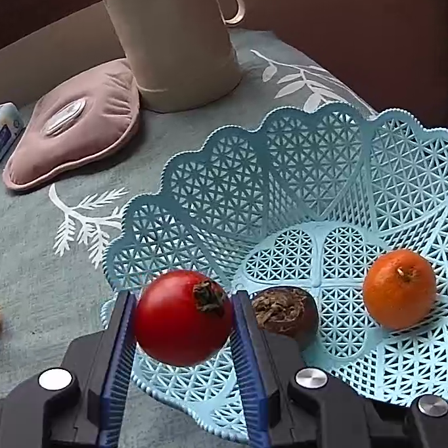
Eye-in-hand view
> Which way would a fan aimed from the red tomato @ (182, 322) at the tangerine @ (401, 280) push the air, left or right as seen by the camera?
right
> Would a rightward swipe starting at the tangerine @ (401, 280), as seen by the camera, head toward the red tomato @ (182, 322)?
no
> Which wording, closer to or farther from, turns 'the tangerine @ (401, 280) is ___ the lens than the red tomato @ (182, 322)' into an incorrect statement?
closer to
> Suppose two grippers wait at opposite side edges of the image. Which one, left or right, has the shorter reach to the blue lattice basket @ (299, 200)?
right
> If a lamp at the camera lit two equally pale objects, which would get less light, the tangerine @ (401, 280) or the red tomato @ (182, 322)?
the tangerine
